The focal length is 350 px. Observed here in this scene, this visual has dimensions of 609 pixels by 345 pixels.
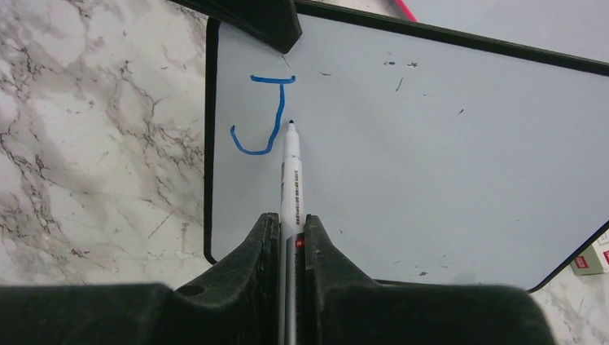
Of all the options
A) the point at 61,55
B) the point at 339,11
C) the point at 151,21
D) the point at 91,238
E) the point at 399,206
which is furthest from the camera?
the point at 151,21

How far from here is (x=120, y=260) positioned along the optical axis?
0.975 ft

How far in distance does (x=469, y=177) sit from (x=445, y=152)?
0.029 metres

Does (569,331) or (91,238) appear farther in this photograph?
(569,331)

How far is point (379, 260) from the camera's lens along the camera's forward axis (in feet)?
0.939

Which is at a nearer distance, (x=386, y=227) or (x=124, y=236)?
(x=386, y=227)

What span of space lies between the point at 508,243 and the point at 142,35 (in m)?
0.388

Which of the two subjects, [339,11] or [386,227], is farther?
[386,227]

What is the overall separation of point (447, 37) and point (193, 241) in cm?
25.2

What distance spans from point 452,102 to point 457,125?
0.053 ft

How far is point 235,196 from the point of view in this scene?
9.40 inches

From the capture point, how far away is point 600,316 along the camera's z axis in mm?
357

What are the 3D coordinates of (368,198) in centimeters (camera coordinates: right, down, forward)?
(4.4, 1.8, 24.2)

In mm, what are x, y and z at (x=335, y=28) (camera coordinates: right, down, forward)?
(15, -69, 170)

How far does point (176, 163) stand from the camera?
0.329 m

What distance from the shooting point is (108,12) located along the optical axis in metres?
0.361

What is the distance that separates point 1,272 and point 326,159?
0.278 m

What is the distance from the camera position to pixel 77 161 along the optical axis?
1.032 feet

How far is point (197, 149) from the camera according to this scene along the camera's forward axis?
337 millimetres

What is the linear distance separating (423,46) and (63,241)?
1.023 ft

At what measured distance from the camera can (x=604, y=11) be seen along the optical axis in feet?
0.994

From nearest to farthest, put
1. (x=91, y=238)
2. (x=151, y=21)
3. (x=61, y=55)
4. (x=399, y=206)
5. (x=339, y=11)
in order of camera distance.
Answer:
1. (x=339, y=11)
2. (x=399, y=206)
3. (x=91, y=238)
4. (x=61, y=55)
5. (x=151, y=21)

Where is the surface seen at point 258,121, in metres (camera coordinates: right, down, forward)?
(-0.026, -0.029, 0.203)
